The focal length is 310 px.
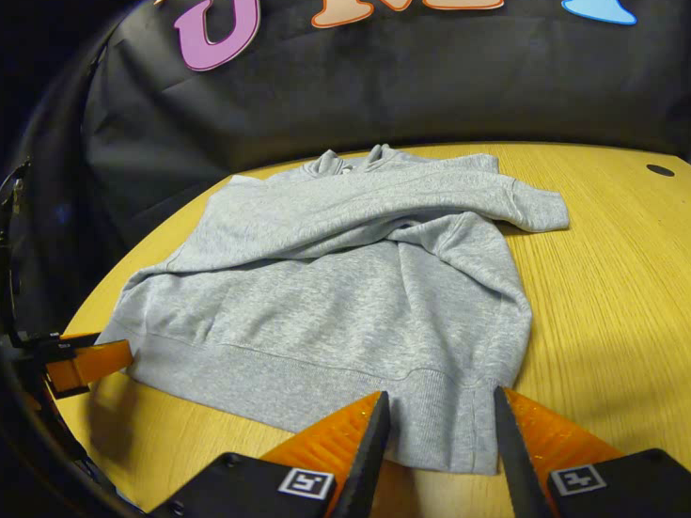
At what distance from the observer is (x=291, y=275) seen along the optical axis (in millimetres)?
266

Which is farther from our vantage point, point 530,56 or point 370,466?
point 530,56

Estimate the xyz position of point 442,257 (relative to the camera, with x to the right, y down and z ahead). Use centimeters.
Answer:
(7.7, -0.2, 23.1)

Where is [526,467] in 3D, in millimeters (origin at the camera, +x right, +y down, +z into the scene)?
(49, 74, 58)

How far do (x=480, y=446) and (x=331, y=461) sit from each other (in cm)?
7.5

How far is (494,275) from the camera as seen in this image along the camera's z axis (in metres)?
0.190

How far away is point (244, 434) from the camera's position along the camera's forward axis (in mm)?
148

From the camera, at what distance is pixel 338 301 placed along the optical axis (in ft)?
0.717

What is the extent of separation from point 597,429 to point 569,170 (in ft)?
1.302

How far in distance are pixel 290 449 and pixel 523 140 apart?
616 millimetres

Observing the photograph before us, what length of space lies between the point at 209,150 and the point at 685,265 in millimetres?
926

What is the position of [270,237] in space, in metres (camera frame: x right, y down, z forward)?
(-0.077, -0.024, 0.298)

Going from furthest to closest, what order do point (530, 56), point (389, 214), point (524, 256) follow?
1. point (530, 56)
2. point (389, 214)
3. point (524, 256)

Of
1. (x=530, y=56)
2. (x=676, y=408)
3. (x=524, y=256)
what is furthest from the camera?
(x=530, y=56)

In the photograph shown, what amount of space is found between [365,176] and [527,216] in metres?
0.225

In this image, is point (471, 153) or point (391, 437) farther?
point (471, 153)

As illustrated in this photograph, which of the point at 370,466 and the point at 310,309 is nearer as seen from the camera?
the point at 370,466

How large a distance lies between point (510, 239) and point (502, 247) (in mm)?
28

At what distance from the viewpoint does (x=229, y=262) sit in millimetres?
308

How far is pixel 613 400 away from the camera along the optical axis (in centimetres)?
9.3

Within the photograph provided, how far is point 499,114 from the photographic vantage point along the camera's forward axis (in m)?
0.442

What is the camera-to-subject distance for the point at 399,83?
1.544 feet

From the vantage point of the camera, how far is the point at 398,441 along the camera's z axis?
0.393ft
